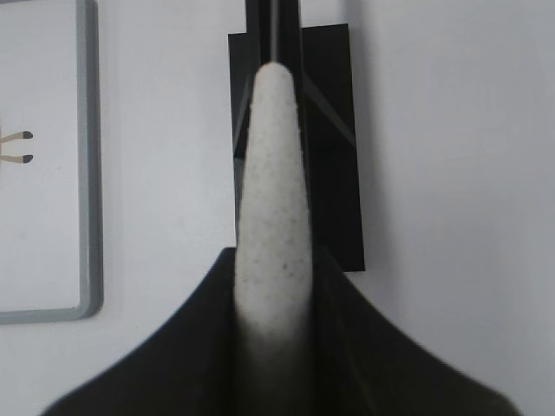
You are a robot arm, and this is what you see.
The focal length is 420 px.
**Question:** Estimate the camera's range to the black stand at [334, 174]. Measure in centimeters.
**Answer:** 26.0 centimeters

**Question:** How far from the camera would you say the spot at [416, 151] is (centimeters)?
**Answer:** 26.3 centimeters

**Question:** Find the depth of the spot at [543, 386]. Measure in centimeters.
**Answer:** 24.5 centimeters

